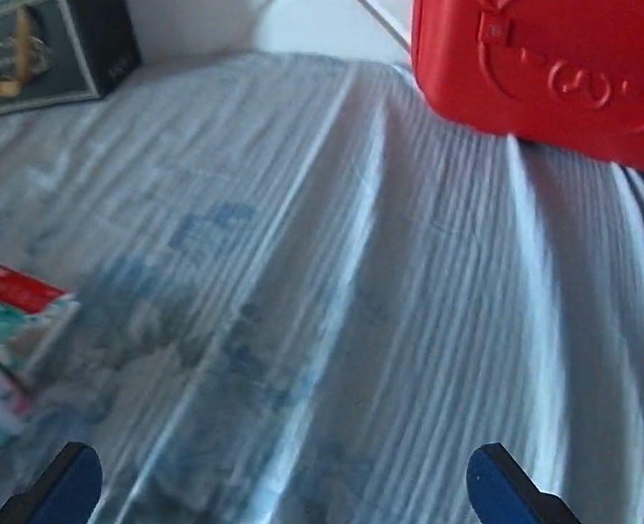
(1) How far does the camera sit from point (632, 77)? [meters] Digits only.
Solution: 0.309
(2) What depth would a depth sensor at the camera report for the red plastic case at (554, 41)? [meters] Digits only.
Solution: 0.311
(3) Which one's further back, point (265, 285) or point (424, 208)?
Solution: point (424, 208)
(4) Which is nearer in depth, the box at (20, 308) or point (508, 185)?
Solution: box at (20, 308)
